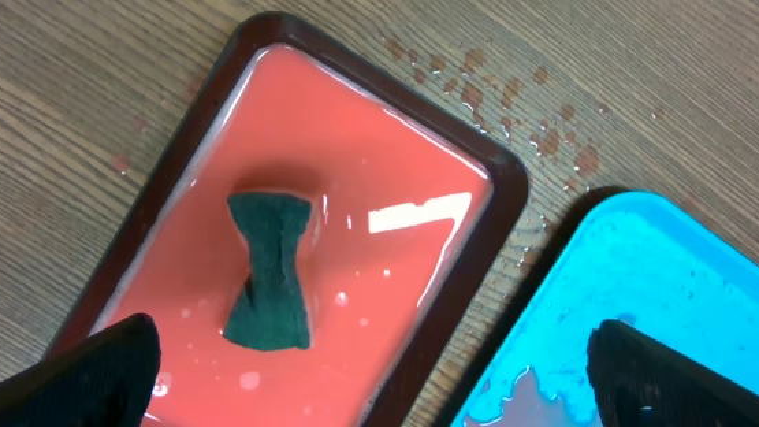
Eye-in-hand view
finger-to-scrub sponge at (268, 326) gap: 17.0 centimetres.
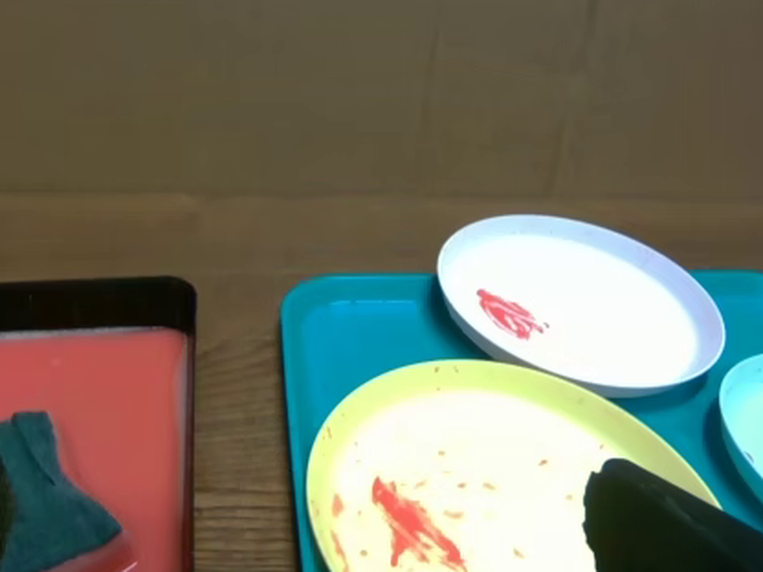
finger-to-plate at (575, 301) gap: 39.3 centimetres.
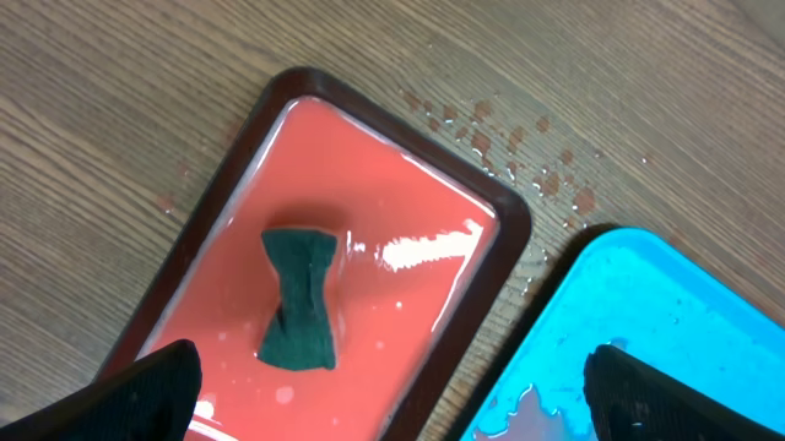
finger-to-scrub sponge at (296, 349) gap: 17.0 centimetres.
